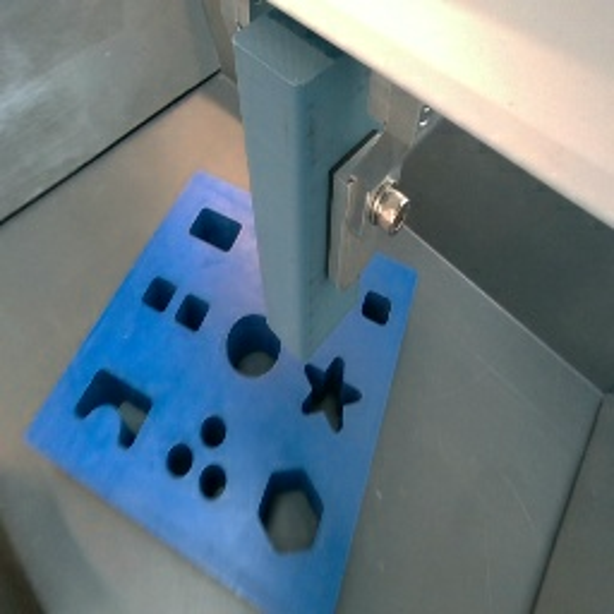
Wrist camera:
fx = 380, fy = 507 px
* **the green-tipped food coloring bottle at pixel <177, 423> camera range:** Not in this picture.
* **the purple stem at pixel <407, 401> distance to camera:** Not in the image.
* **board (x, y):** <145, 387>
